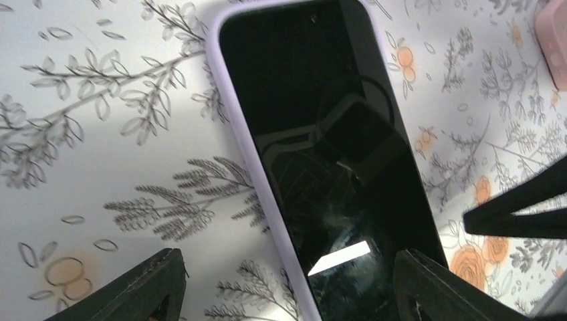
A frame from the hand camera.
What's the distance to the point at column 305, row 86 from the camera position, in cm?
12.1 centimeters
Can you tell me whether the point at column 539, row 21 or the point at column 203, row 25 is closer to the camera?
the point at column 203, row 25
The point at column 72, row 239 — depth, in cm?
8.5 centimeters
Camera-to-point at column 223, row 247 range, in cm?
10.7 centimeters
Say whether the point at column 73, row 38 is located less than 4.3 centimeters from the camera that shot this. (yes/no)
no
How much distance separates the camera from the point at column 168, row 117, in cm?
10.0 centimeters
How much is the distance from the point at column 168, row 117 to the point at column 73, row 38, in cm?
3.5 centimeters
